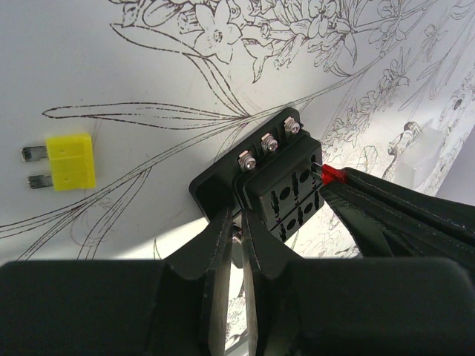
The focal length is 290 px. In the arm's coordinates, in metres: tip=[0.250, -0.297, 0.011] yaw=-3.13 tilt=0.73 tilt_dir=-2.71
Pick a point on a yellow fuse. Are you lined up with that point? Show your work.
Yellow fuse: at (70, 156)
Where the gripper would land if lowered vertically: (225, 213)
Offset right in the image ~ -0.057 m
Offset up in the image ~ 0.054 m
Image right, in the arm's axes = (cos(yaw), sin(yaw)) = (cos(-3.13), sin(-3.13)) = (-1.000, -0.012)
Image up, in the arm's axes = (-sin(yaw), cos(yaw)) = (0.012, -1.000)
Move = offset right * image right + offset up * image up = -0.057 * (-1.000, -0.012) + 0.054 * (0.012, -1.000) = (0.058, -0.053) m
New position = tip + move = (0.250, -0.297) + (0.058, -0.053) = (0.308, -0.350) m
Length of the move = sqrt(0.058**2 + (-0.053)**2) = 0.079 m
Lined up (within 0.02 m)? 0.079 >= 0.02, so no
